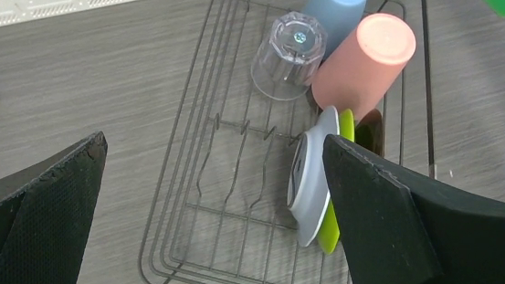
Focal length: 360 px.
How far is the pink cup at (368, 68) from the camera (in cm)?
37.7
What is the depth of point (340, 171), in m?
0.131
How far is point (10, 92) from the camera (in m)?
0.472
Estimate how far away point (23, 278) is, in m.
0.086
